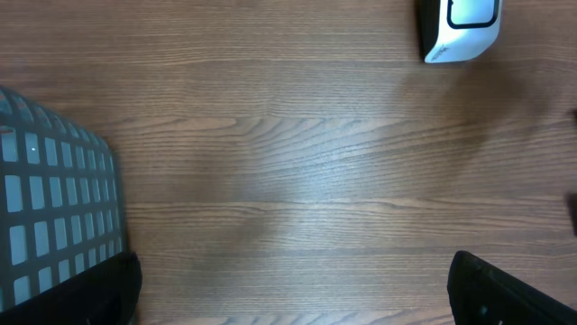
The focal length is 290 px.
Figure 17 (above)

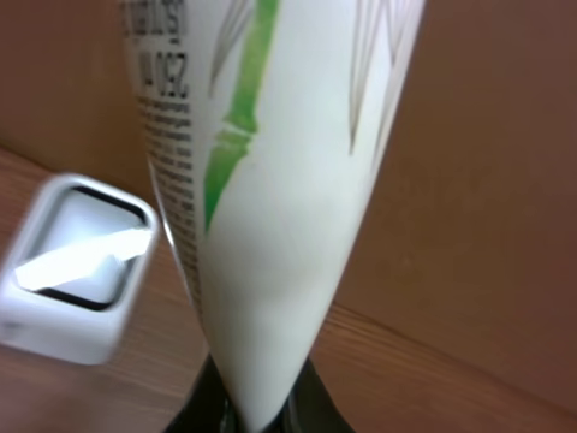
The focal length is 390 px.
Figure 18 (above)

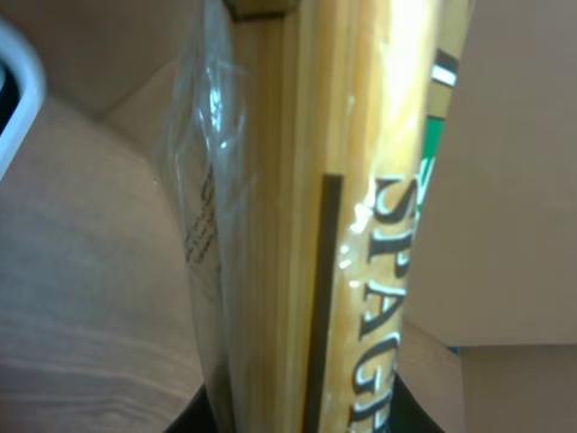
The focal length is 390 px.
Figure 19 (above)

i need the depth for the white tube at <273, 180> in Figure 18 2.3 inches
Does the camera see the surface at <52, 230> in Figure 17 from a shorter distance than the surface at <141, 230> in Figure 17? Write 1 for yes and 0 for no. 1
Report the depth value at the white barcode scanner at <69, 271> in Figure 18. 11.2 inches
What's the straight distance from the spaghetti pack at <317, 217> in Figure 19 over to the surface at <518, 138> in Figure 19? 9.9 inches
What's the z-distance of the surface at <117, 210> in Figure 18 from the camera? 12.2 inches
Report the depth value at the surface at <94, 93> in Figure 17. 16.5 inches
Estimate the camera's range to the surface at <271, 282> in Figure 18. 2.5 inches
